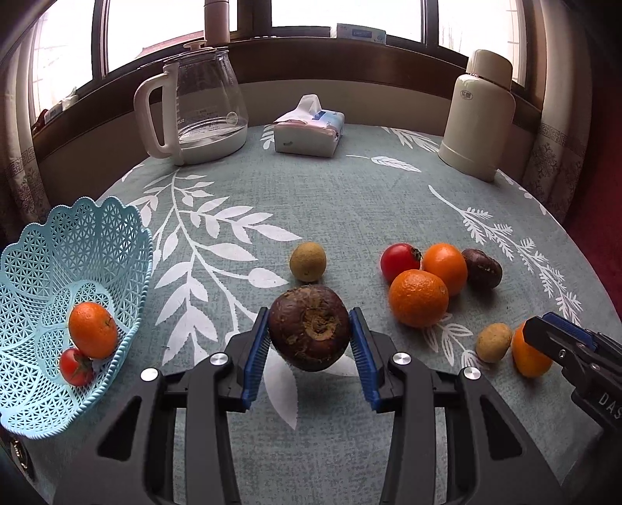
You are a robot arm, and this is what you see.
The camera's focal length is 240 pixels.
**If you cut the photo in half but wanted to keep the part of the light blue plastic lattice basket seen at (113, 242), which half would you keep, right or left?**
Left.

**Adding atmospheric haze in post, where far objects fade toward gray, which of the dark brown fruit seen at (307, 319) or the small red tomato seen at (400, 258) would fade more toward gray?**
The small red tomato.

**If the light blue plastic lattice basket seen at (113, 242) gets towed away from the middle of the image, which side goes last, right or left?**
Right.

